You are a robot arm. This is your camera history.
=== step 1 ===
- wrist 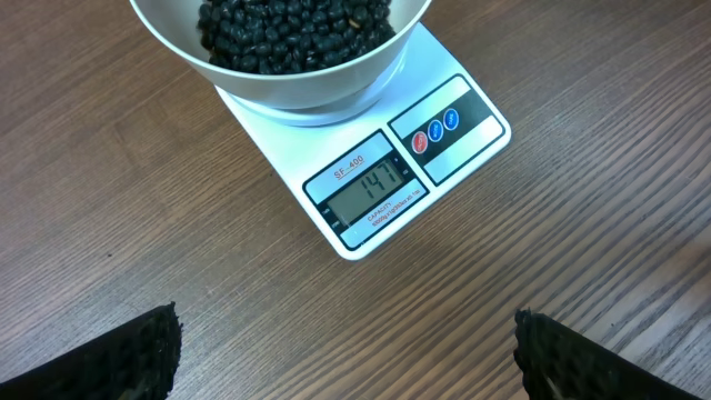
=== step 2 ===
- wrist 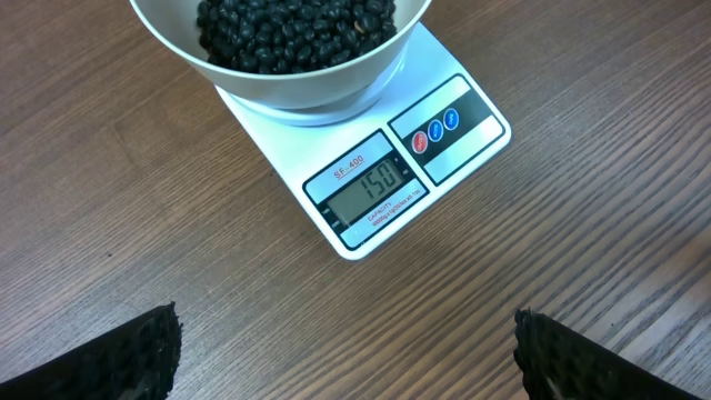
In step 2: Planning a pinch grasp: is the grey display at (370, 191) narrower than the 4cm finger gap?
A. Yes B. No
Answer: A
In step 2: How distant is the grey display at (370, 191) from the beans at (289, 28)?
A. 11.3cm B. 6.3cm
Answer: A
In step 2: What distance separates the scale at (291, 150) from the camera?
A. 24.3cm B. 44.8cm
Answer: A
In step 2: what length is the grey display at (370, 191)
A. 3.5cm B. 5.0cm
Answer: B
